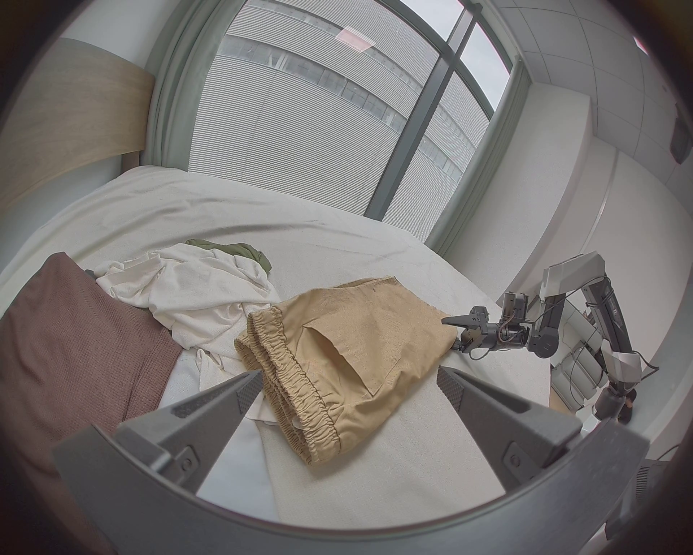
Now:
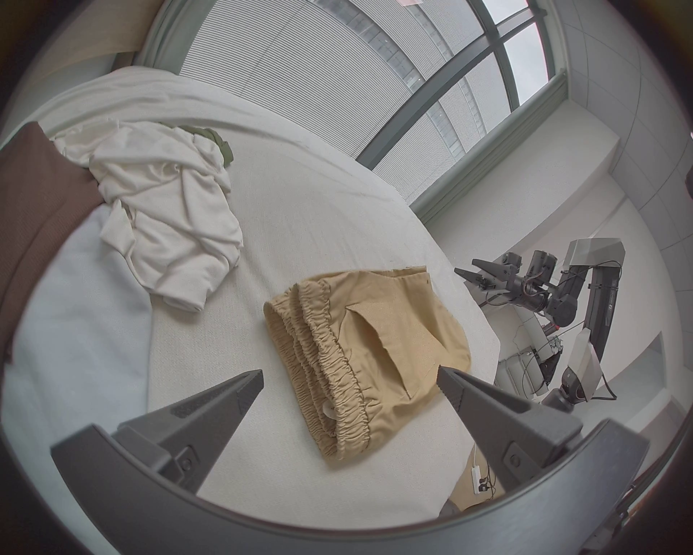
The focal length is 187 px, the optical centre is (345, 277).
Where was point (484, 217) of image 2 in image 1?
[499, 229]
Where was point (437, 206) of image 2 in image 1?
[451, 234]
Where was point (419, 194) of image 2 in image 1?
[431, 228]
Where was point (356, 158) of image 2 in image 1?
[365, 212]
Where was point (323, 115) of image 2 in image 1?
[326, 182]
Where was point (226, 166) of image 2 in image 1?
[268, 275]
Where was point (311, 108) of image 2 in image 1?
[314, 179]
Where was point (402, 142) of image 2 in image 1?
[403, 185]
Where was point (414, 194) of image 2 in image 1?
[427, 230]
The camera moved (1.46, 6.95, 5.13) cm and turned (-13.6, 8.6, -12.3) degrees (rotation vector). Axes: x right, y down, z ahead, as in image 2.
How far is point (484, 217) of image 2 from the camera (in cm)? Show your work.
Same point in image 1: (499, 229)
Lens distortion: too large to triangulate
Depth by eye ≈ 159.9 cm
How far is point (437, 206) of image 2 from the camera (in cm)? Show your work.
Same point in image 1: (451, 234)
Lens distortion: too large to triangulate
Depth by eye ≈ 173.7 cm
